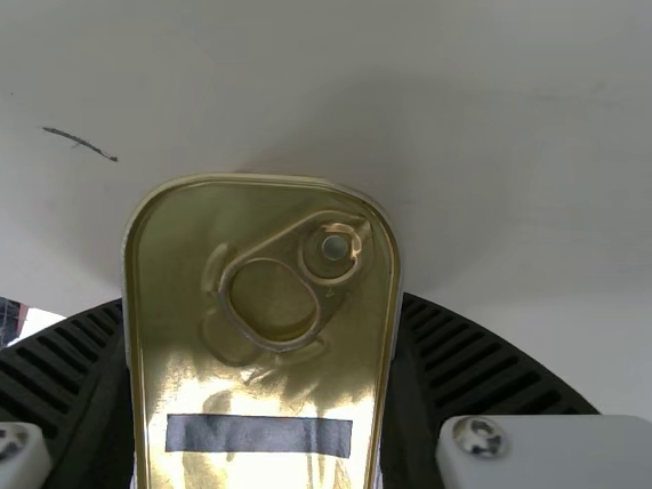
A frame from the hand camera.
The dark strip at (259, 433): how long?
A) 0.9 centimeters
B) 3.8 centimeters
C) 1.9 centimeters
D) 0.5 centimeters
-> B) 3.8 centimeters
